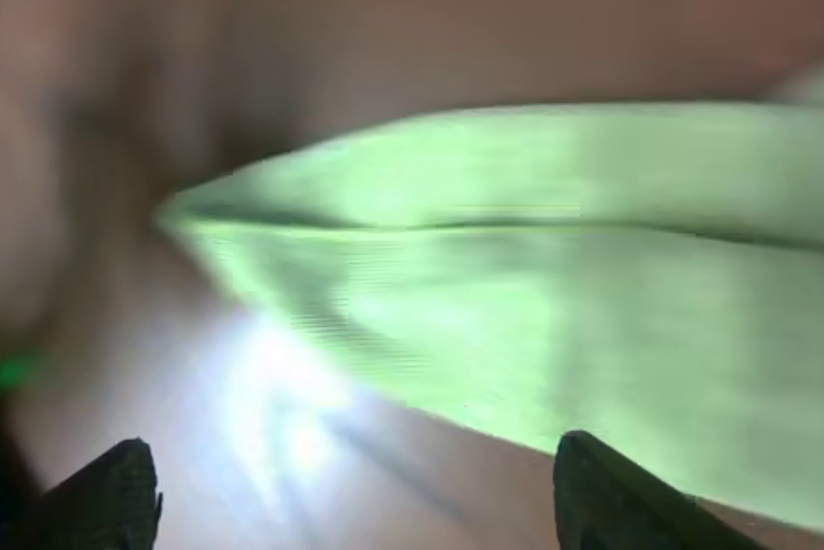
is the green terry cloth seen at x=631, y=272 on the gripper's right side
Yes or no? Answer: Yes
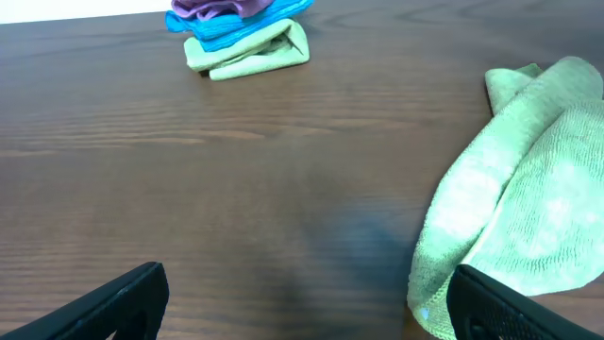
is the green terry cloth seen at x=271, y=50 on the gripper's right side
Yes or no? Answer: No
